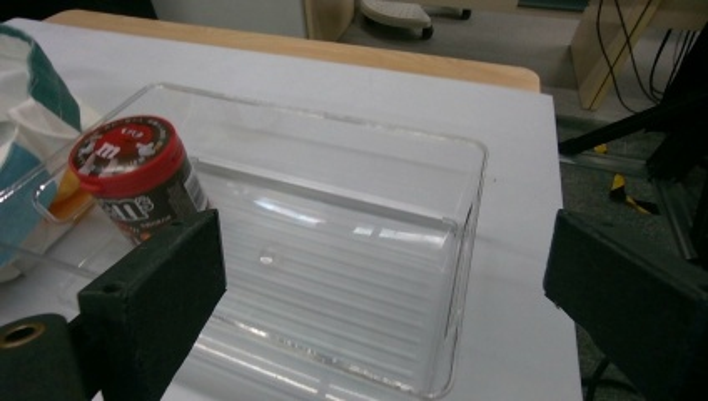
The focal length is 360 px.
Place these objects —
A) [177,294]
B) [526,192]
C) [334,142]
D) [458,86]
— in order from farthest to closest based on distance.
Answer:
[458,86] > [334,142] > [526,192] > [177,294]

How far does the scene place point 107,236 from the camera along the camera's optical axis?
0.277 metres

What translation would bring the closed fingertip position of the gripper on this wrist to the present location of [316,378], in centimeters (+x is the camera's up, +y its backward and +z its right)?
(-9.4, -9.6, -3.0)

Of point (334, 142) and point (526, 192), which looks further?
point (334, 142)

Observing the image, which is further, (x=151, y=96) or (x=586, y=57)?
(x=586, y=57)

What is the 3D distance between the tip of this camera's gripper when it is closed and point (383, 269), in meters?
0.150

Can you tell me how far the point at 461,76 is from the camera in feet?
1.519

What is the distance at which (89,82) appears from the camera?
0.436m

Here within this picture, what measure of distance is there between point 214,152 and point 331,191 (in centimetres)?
12.5

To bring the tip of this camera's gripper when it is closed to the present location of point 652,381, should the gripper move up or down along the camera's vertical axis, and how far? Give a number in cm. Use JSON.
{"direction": "down", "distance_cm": 2.6}

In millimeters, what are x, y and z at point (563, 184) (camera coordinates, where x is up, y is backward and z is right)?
(54, -1166, 683)

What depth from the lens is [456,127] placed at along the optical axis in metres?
0.363

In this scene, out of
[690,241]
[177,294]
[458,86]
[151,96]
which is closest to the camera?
[177,294]

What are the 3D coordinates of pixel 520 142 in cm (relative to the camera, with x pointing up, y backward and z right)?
(5.6, -34.7, 16.1)

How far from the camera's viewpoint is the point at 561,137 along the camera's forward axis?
1.275m

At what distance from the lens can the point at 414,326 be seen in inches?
9.00

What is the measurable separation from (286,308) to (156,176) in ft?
0.384

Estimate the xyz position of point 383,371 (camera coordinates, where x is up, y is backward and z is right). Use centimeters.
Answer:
(-10.0, -21.1, 1.8)

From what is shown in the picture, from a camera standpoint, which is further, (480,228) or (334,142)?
(334,142)

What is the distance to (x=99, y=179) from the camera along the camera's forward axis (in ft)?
0.689

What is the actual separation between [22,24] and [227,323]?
0.645 meters

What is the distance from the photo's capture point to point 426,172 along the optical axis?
0.322 meters

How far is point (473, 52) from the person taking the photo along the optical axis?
167.8cm

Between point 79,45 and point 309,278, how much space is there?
1.674 ft

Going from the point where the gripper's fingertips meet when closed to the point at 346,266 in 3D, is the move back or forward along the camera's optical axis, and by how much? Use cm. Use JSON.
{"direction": "forward", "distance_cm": 14.6}

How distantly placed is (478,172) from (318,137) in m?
0.154

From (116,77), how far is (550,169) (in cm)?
49.7
